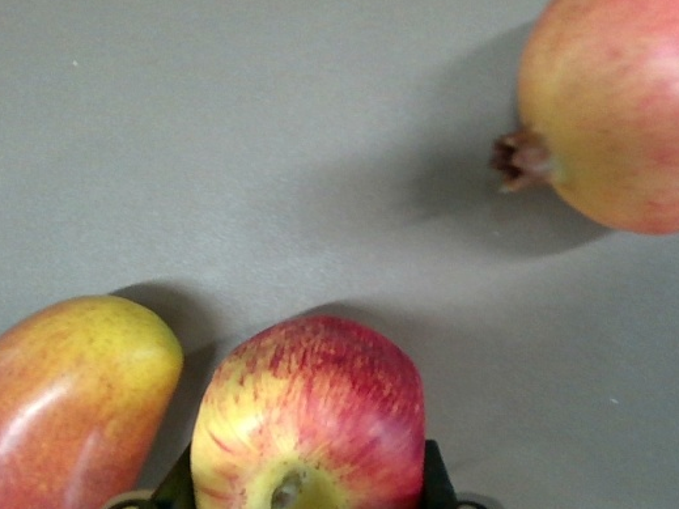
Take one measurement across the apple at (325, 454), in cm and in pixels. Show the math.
True size: about 6.1 cm
Edges: (191, 454), (423, 454)
Apparent size = 423 - 191 = 232 px
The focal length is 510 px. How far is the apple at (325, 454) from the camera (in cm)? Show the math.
Distance from the camera = focal length * true size / apparent size = 510 * 6.1 / 232 = 13.4 cm
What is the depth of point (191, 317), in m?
0.188
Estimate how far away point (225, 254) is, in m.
0.184
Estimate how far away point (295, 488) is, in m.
0.127
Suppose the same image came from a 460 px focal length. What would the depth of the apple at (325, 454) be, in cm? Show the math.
Distance from the camera = focal length * true size / apparent size = 460 * 6.1 / 232 = 12.1 cm
